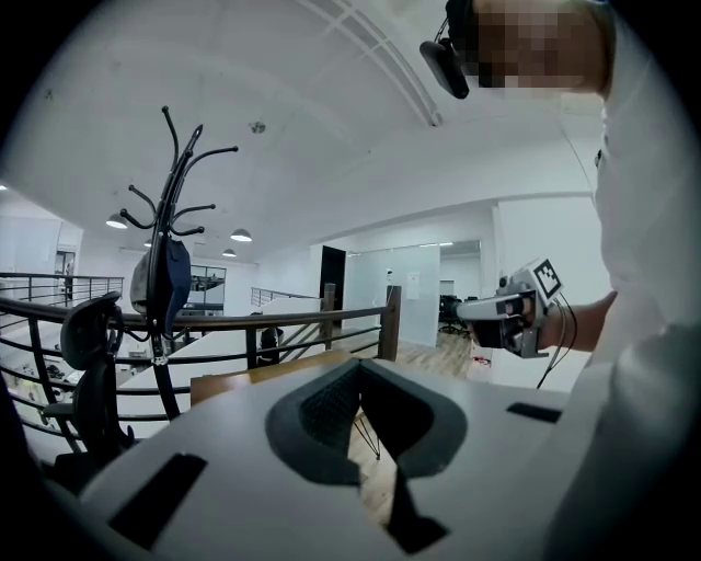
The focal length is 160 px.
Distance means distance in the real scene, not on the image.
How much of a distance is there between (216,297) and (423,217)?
6.992 m

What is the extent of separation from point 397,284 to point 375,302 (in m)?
0.806

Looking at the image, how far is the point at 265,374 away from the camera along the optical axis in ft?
2.490

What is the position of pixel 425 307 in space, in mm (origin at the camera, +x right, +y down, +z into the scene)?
(1665, 595, 3625)

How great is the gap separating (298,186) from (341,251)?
2.110 m

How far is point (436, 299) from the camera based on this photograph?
3466mm

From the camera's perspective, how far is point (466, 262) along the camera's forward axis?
14.626ft

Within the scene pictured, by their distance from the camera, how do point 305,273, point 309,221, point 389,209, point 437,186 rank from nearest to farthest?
point 437,186
point 389,209
point 309,221
point 305,273

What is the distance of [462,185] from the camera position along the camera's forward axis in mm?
1519

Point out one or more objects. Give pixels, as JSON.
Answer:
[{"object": "black coat rack", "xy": [162, 225]}, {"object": "office chair", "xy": [94, 340]}, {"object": "railing", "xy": [328, 321]}]

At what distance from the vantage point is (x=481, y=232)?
2.978 meters

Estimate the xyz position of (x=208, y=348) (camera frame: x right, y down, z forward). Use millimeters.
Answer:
(-1880, 879, 1668)

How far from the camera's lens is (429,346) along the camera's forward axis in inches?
136.02

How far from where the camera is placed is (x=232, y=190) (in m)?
3.107

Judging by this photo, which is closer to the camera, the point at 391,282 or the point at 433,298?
the point at 433,298

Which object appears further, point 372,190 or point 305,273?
point 305,273

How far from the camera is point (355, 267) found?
514.6cm

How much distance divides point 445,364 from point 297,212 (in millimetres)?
4530
